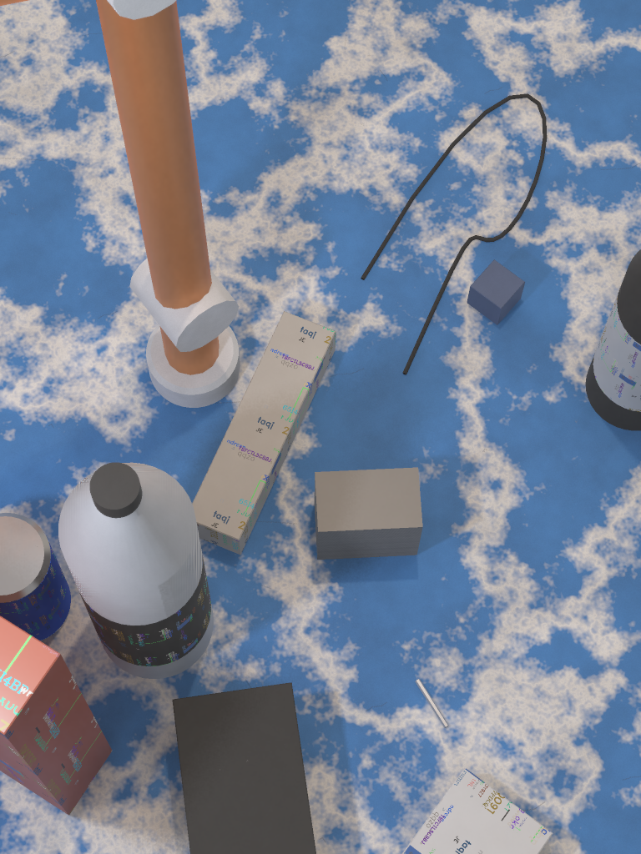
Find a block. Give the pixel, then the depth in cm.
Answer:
(367,513), 127.6 cm

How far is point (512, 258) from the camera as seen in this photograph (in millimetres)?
1433

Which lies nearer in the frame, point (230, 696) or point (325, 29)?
point (230, 696)

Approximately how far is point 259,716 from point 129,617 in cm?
14.4

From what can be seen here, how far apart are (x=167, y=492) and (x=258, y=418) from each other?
26.4cm

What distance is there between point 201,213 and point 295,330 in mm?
236

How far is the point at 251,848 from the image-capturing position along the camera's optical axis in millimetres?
1190

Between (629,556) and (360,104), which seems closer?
(629,556)

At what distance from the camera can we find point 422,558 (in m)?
1.34

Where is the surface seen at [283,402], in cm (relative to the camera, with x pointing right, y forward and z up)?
(-2.9, 134.3, 1.9)

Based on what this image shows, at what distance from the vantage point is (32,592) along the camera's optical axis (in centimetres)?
120.4

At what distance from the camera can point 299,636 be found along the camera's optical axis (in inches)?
51.69

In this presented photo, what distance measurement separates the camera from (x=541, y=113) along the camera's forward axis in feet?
4.86

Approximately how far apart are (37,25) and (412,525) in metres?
0.58

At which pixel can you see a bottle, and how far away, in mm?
(138, 567), 1071 mm

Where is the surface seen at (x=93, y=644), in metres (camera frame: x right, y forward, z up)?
(-0.172, 1.309, -0.165)

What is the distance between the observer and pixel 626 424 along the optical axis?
53.82 inches

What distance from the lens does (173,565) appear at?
3.558ft

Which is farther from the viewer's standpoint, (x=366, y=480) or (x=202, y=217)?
(x=366, y=480)
